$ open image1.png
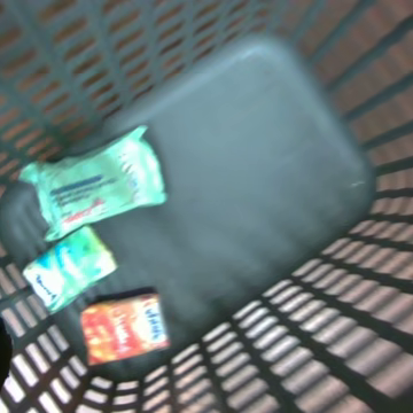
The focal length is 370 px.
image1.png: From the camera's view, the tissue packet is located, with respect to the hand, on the left.
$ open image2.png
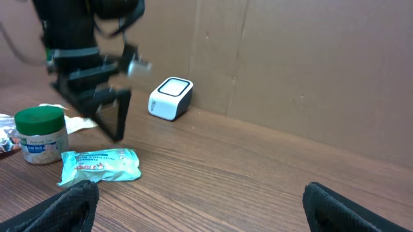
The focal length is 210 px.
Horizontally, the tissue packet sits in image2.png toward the left.
